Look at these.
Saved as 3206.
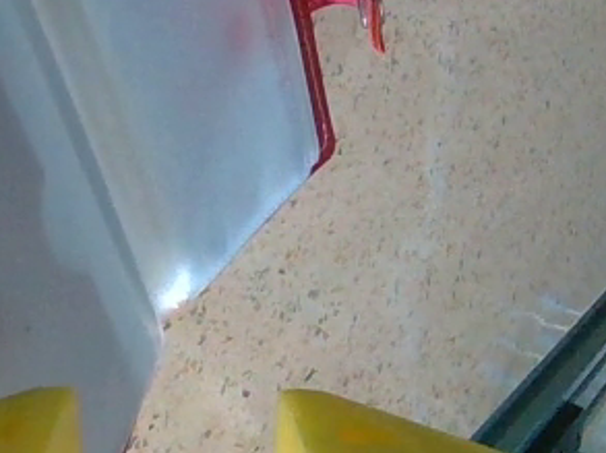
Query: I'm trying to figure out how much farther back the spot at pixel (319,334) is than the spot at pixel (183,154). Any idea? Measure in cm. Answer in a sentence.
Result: I'd say 9.2 centimeters.
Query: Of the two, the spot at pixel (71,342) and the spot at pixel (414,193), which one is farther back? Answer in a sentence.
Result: It would be the spot at pixel (414,193).
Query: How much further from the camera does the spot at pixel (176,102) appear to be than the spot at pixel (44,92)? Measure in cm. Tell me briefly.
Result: Around 3.1 centimeters deeper.
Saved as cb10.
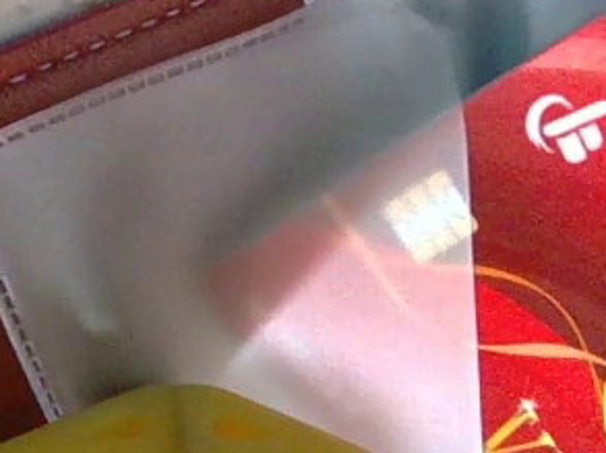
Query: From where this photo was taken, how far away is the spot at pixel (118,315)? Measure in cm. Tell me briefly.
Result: Somewhere near 8.7 centimeters.
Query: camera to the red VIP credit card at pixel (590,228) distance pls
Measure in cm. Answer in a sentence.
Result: The depth is 10.8 centimeters.
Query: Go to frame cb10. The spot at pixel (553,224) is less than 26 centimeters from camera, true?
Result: Yes.
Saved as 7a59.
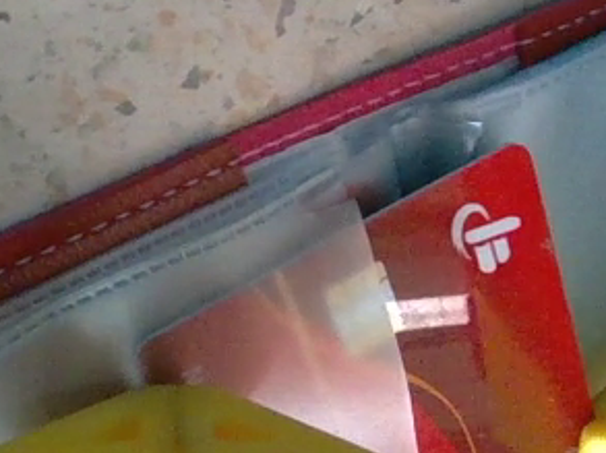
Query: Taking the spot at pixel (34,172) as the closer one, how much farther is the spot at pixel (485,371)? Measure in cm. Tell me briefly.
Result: Around 2.7 centimeters deeper.
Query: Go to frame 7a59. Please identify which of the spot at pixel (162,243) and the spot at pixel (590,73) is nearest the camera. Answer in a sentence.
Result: The spot at pixel (162,243) is in front.
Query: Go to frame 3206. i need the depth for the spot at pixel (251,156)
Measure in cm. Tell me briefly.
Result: Somewhere near 19.4 centimeters.
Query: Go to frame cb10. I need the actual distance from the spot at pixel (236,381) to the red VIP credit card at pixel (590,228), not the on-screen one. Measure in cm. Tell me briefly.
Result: 4.8 centimeters or so.
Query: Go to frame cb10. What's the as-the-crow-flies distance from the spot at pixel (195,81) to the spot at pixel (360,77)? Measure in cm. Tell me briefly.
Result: Looks like 2.2 centimeters.
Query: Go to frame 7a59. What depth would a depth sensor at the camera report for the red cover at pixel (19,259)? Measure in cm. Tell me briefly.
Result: 8.4 centimeters, roughly.
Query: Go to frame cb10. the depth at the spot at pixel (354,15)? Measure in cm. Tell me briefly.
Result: Maybe 9.3 centimeters.
